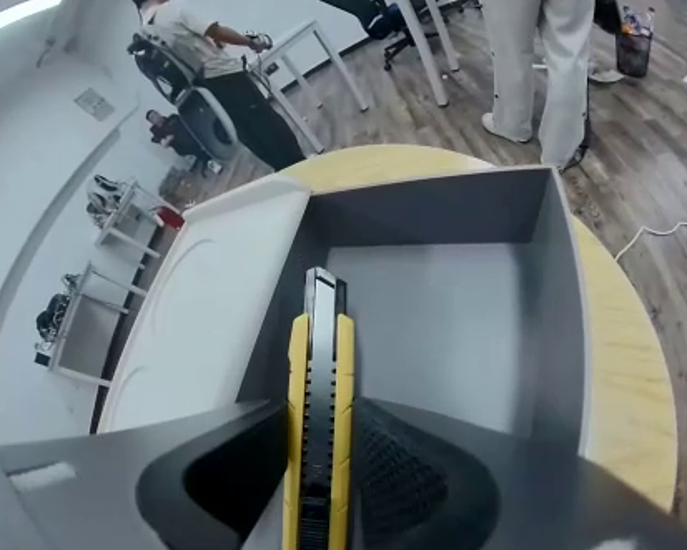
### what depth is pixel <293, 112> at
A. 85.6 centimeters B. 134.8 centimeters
B. 134.8 centimeters

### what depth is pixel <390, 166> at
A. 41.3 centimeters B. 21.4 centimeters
B. 21.4 centimeters

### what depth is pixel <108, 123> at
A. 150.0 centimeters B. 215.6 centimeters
B. 215.6 centimeters

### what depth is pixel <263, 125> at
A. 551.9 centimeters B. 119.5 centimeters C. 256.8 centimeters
B. 119.5 centimeters

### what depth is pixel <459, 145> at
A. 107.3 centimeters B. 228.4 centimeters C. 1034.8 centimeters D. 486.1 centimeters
A. 107.3 centimeters

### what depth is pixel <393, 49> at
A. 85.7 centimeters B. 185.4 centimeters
B. 185.4 centimeters

